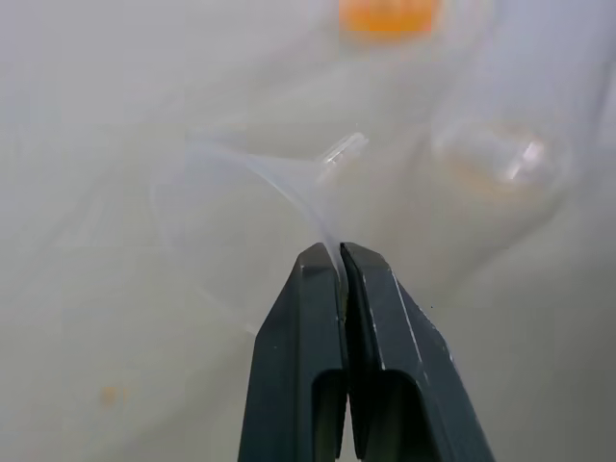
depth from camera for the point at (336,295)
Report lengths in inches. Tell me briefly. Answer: Measured from the camera, the point at (336,295) is 2.7 inches away.
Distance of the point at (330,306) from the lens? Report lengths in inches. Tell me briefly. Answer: The depth of the point at (330,306) is 2.6 inches.
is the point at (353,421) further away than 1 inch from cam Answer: yes
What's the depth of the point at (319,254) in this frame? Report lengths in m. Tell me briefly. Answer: The depth of the point at (319,254) is 0.081 meters.
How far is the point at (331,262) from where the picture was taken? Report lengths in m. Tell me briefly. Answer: The distance between the lens and the point at (331,262) is 0.079 meters.
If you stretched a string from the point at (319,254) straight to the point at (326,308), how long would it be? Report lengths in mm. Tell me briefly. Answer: Straight-line distance, the point at (319,254) to the point at (326,308): 17 millimeters.
